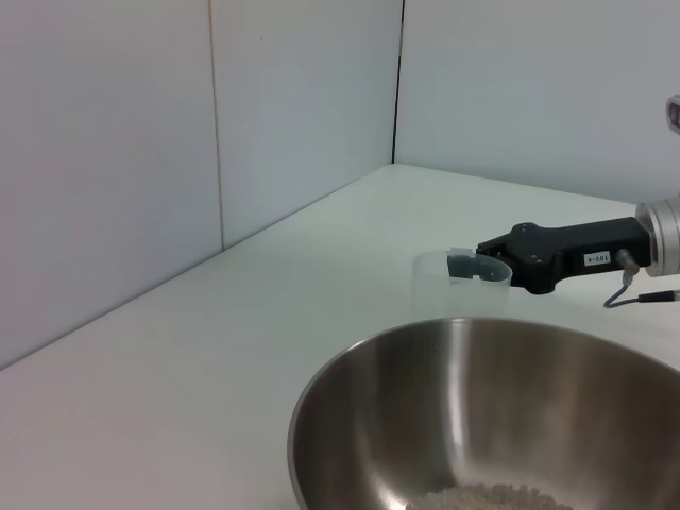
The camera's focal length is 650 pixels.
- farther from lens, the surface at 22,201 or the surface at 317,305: the surface at 317,305
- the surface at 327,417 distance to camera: 0.347m
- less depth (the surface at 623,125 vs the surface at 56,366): the surface at 56,366
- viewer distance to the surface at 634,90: 0.801m
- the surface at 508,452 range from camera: 0.393m
